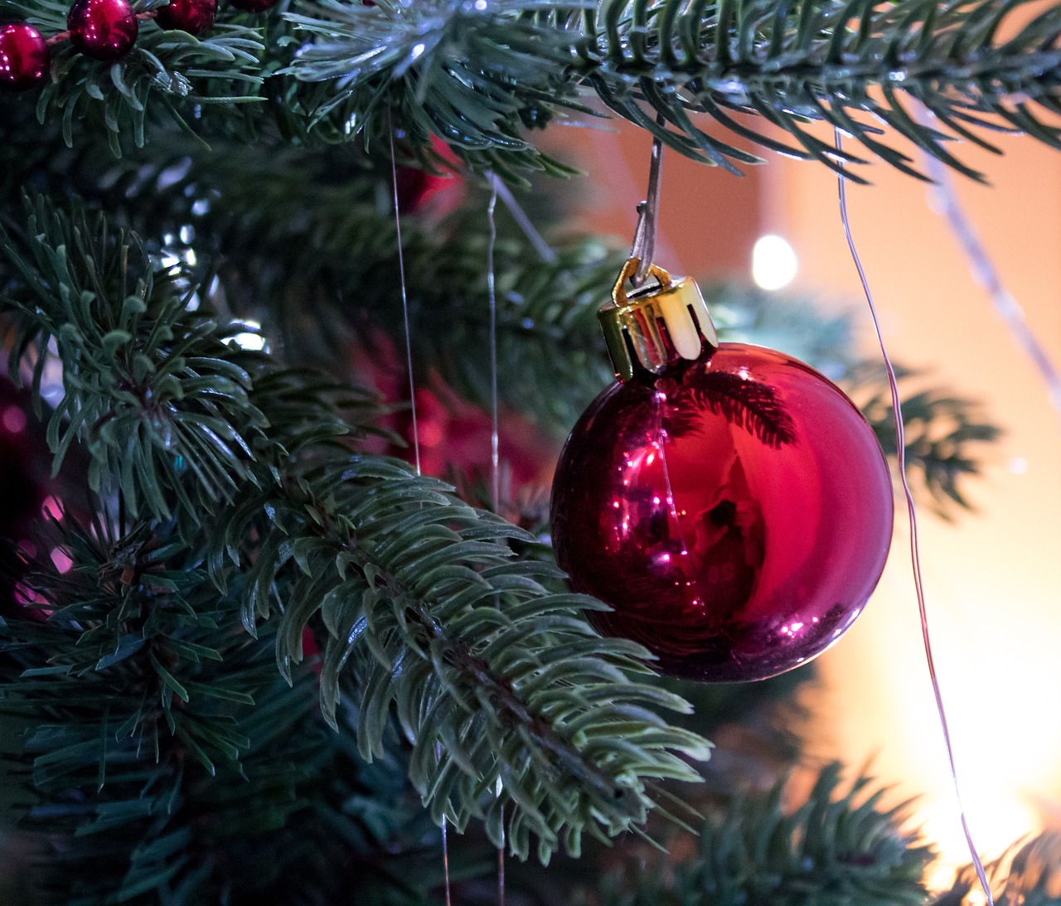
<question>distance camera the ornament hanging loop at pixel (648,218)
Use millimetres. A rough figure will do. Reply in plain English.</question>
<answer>The camera is 173 mm from the ornament hanging loop at pixel (648,218).</answer>
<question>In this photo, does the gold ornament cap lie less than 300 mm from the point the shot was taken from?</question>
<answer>Yes.</answer>
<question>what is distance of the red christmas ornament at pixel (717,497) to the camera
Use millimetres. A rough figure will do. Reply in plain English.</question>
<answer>Roughly 157 mm from the viewpoint.</answer>
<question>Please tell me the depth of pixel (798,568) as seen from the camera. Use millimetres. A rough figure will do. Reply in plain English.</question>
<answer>158 mm from the camera.</answer>
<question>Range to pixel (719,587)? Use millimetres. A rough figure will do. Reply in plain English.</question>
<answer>Around 158 mm.</answer>
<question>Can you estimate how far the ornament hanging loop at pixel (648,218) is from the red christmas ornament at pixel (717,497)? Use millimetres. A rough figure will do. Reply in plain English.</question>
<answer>Approximately 38 mm.</answer>
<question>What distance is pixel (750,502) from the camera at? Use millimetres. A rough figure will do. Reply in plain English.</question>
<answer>157 mm from the camera.</answer>
